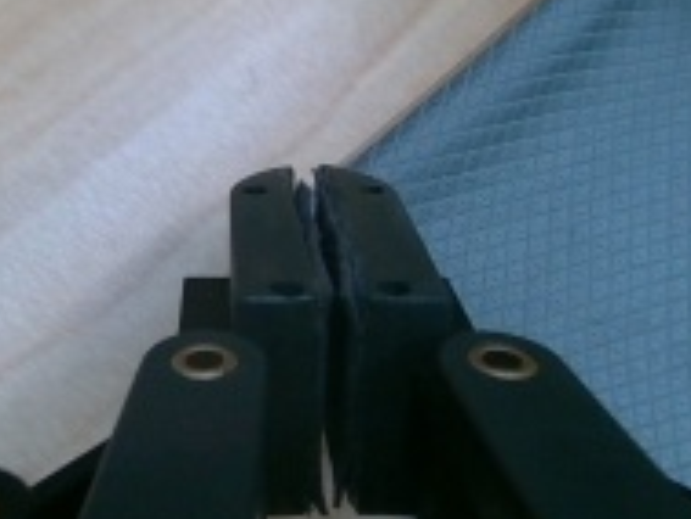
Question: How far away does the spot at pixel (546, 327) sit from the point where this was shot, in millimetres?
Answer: Approximately 104 millimetres

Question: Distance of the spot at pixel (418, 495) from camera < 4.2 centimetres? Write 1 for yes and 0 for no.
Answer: 0

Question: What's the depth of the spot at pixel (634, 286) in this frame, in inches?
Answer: Approximately 4.2 inches

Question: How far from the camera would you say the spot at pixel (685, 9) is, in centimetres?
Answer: Approximately 14.4 centimetres

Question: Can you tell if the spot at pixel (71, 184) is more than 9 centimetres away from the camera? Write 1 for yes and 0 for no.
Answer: 1

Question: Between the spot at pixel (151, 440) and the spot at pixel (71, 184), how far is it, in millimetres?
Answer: Approximately 68 millimetres

